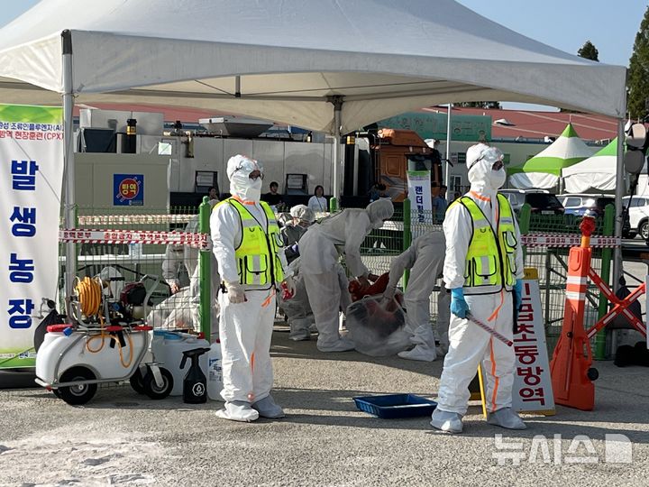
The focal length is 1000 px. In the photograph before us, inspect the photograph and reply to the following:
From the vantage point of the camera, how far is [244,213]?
7.54 m

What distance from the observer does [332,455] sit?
6.56 meters

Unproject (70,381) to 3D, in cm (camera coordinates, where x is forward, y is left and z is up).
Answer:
(789, 200, -108)

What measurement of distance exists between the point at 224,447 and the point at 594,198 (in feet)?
89.5

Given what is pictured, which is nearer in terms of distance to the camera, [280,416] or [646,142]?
[280,416]

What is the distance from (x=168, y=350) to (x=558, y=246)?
432cm

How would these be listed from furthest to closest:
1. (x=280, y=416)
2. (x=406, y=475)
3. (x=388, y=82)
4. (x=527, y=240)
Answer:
1. (x=388, y=82)
2. (x=527, y=240)
3. (x=280, y=416)
4. (x=406, y=475)

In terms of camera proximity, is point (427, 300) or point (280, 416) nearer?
point (280, 416)

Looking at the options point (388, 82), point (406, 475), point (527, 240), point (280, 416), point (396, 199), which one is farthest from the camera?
point (396, 199)

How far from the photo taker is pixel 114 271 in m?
10.4

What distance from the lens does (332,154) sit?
23438 mm

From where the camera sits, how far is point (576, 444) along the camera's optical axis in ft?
22.9

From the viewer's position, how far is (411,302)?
10.6 meters

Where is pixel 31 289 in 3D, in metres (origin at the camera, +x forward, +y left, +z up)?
(8.38, 2.45, -0.39)

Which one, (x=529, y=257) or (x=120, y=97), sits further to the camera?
(x=120, y=97)

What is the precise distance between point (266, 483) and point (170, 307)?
403 cm

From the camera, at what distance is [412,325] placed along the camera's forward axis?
10617 mm

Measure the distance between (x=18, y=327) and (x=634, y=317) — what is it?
577cm

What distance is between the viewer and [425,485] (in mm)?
5934

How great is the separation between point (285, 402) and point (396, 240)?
4.77 m

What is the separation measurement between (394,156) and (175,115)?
1306 centimetres

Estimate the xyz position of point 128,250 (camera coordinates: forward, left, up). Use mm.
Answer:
(10070, 1970, -68)

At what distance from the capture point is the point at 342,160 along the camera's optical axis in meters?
23.8
